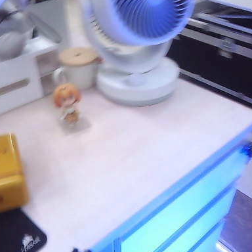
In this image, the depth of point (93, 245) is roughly 427 mm.
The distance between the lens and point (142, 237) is 539 mm.
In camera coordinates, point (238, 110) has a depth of 703 mm.
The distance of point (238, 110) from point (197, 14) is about 1602 mm.
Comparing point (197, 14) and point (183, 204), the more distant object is point (197, 14).
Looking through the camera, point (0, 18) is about 766 mm away.
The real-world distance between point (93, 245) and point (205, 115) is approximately 396 mm.
